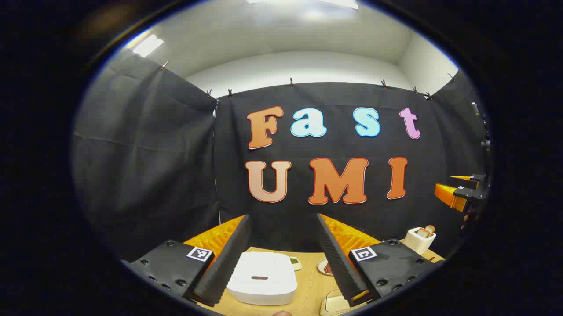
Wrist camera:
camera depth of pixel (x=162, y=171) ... 547 millimetres.
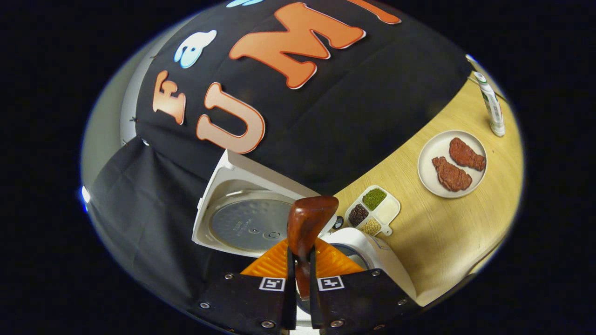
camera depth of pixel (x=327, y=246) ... 114 millimetres.
